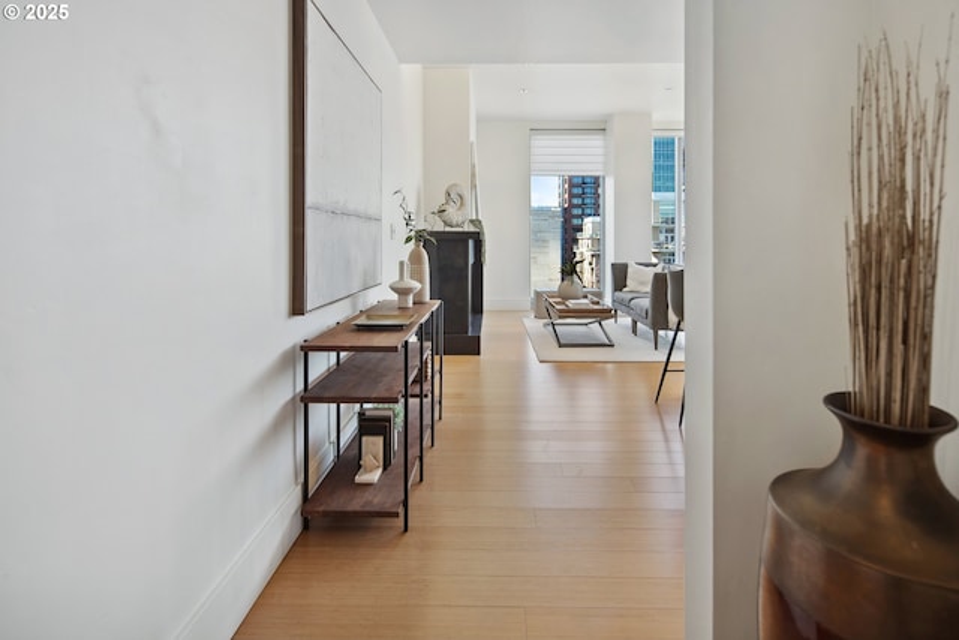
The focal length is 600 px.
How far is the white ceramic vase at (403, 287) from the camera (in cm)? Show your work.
Edge pixels: (402, 260), (409, 308)
Physical span ≈ 25.4 cm
Span in the image = sqrt((409 - 402)^2 + (308 - 260)^2) = 49 px
Depth = focal length * physical span / span in the image = 600 * 25.4 / 49 = 311.0 cm
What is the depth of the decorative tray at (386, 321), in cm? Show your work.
Edge pixels: (353, 321), (411, 321)
Physical span ≈ 24.4 cm
Span in the image = 411 - 353 = 58 px
Depth = focal length * physical span / span in the image = 600 * 24.4 / 58 = 252.4 cm
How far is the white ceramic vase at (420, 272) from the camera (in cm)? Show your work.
Edge pixels: (415, 242), (424, 303)
Physical span ≈ 37.2 cm
Span in the image = sqrt((424 - 415)^2 + (303 - 242)^2) = 62 px
Depth = focal length * physical span / span in the image = 600 * 37.2 / 62 = 360.0 cm
